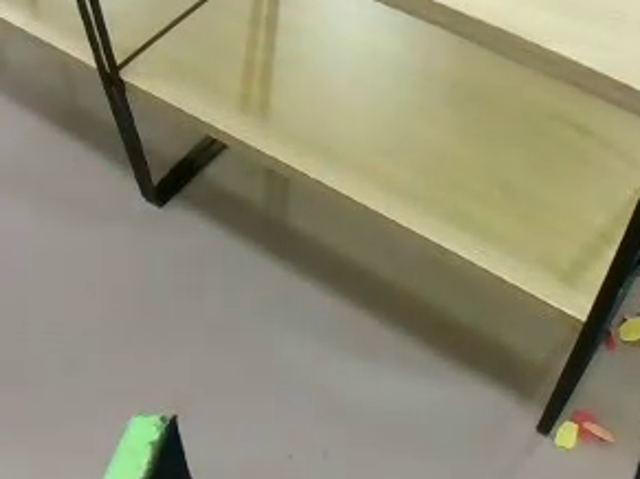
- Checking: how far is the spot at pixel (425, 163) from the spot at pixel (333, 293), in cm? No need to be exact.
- Estimated: 18 cm.
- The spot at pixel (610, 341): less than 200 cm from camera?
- yes
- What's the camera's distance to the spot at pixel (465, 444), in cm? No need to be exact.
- The spot at pixel (465, 444) sits about 58 cm away.
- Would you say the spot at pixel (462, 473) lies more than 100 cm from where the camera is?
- no
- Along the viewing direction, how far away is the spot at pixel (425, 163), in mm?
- Maybe 530 mm.
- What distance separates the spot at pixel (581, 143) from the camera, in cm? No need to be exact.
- About 53 cm.
